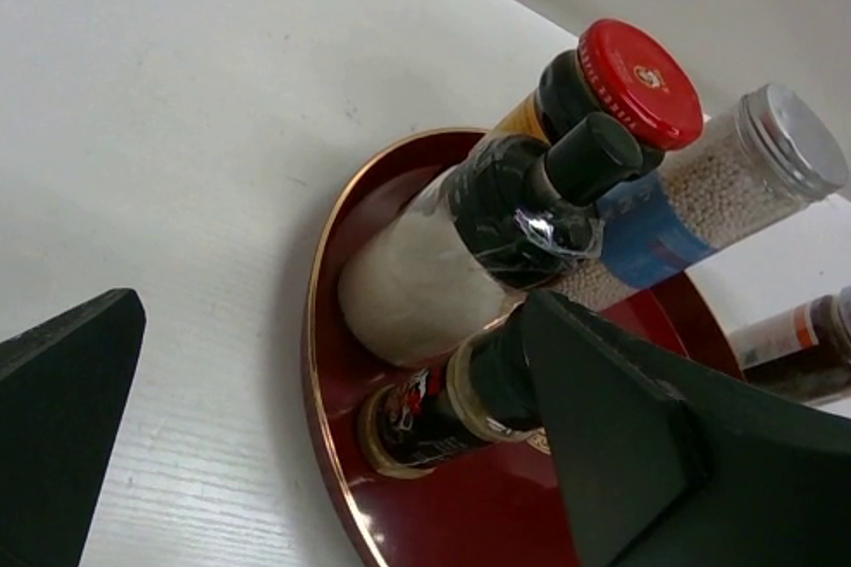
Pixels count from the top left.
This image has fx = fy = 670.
| Euclidean distance to the small dark bottle located at (459, 411) from fingertips | 10.4 cm |
